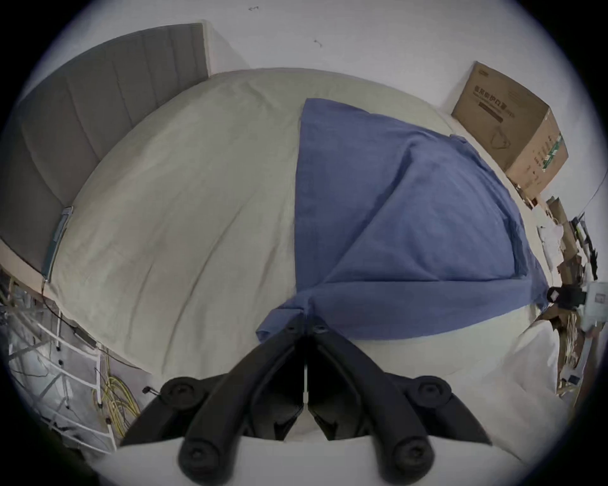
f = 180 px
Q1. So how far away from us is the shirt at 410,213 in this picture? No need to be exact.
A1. 22 cm

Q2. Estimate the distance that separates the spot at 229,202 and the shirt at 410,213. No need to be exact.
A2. 23 cm

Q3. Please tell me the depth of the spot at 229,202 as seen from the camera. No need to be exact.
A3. 17 cm

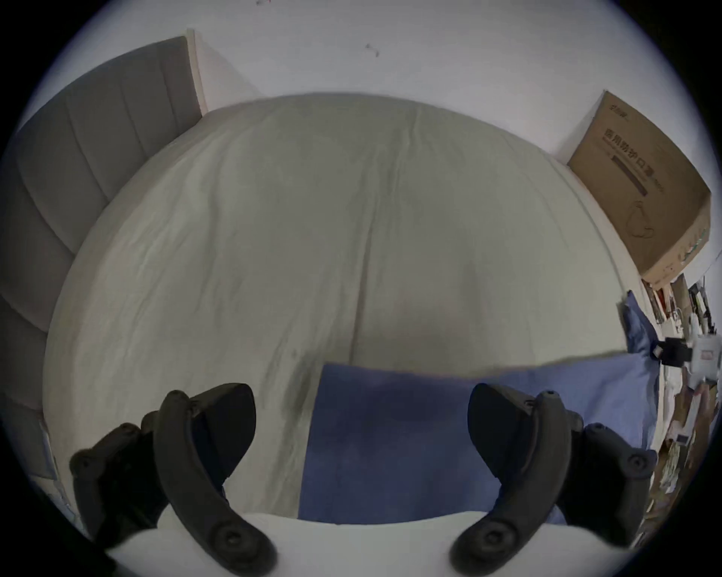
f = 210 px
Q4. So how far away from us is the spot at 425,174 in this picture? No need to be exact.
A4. 24 cm

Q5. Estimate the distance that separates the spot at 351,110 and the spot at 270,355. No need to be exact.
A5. 50 cm

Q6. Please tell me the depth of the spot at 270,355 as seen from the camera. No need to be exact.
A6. 12 cm

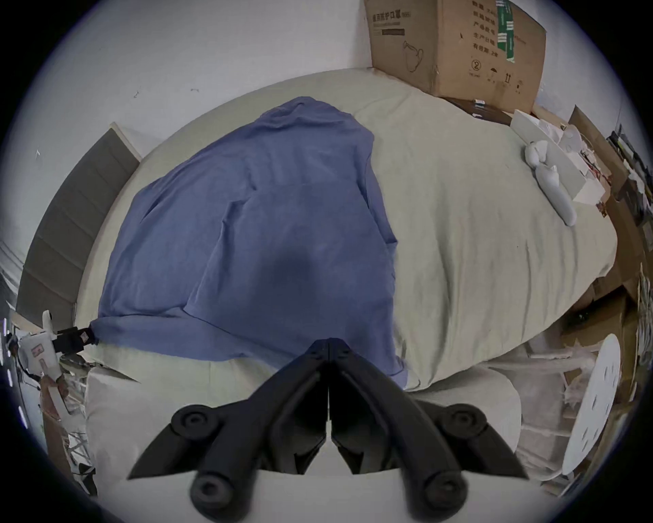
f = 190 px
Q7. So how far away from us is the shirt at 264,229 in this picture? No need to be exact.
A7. 20 cm

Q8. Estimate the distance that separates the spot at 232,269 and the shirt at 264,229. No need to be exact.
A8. 6 cm

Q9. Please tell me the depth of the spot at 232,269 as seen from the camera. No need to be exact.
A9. 20 cm

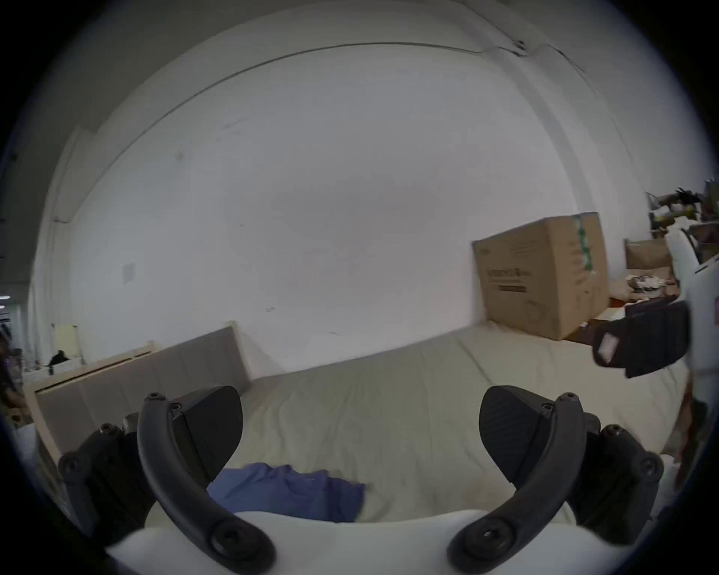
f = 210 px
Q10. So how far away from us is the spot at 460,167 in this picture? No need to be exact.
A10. 113 cm

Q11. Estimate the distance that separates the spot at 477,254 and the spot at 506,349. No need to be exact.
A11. 68 cm

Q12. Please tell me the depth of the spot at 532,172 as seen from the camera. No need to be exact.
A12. 111 cm

